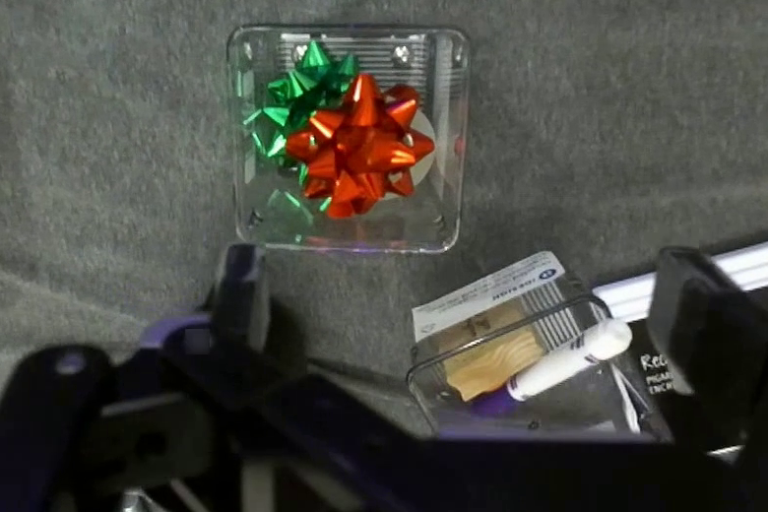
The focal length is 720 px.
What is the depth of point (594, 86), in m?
0.376
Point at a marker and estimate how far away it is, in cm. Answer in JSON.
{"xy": [602, 342], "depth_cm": 32.6}
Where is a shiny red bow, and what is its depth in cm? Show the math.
Pixel: (356, 145)
Opposite edges: (305, 166), (411, 123)
Size in the image = sqrt((411 - 305)**2 + (166 - 123)**2) = 114 px
Physical size ~ 5.4 cm
Depth = focal length * physical size / size in the image = 720 * 5.4 / 114 = 34.1 cm
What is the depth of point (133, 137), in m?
0.405
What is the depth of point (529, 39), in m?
0.370
